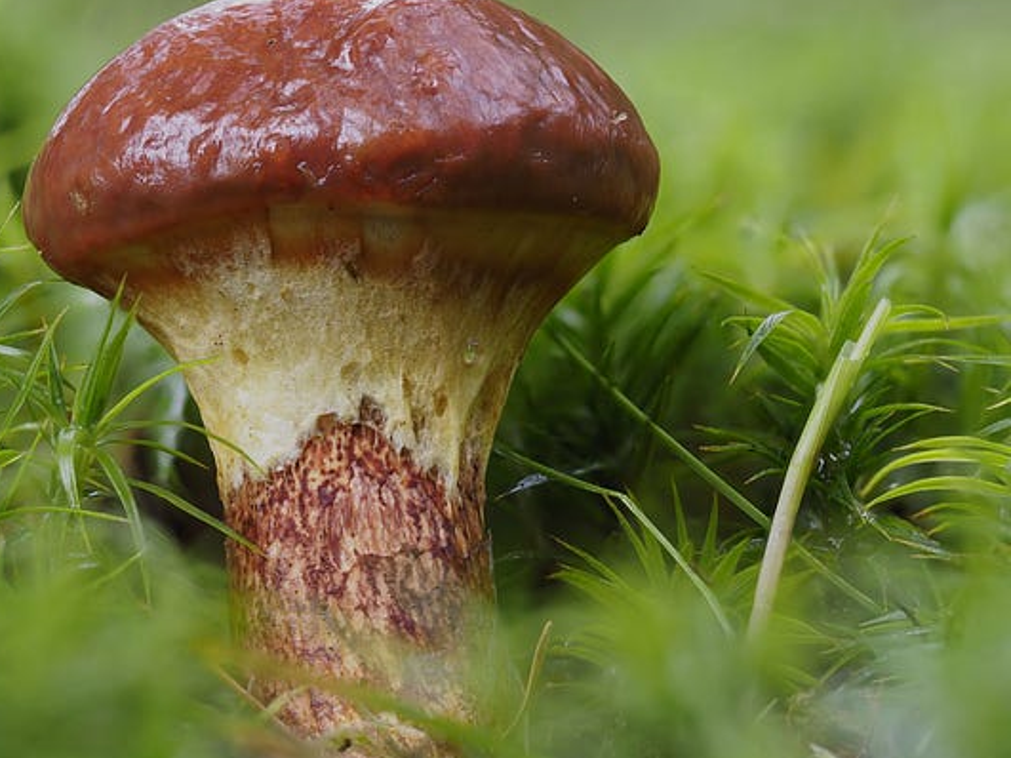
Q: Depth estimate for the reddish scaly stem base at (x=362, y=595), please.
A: 16.6 cm.
